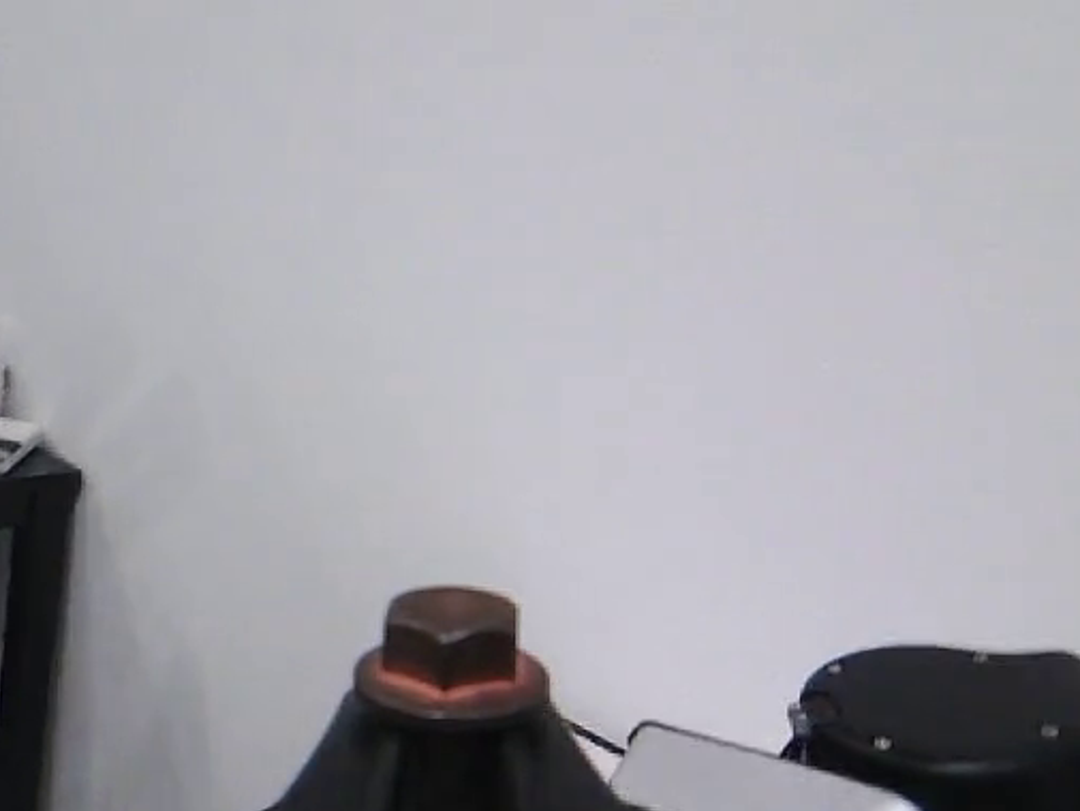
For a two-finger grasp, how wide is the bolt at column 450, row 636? 1.3 cm.
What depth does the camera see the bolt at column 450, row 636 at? 10.3 cm.
